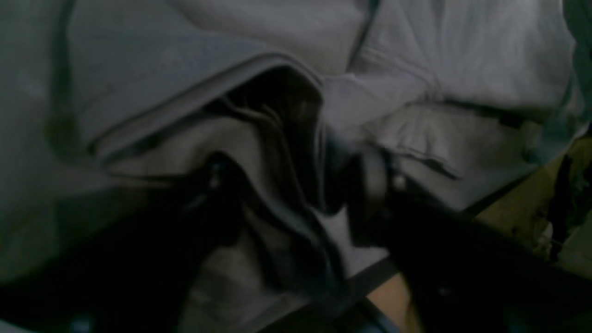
Measured from the camera, pixel (346, 14) is 12 centimetres away.
Measured from the camera, pixel (83, 60) is 7 centimetres away.
Pixel (83, 13) sits 7 centimetres from the camera.
From pixel (346, 14) to pixel (83, 13) it is 10 centimetres.
From the viewpoint of this photo, pixel (86, 52) is 7 centimetres away.
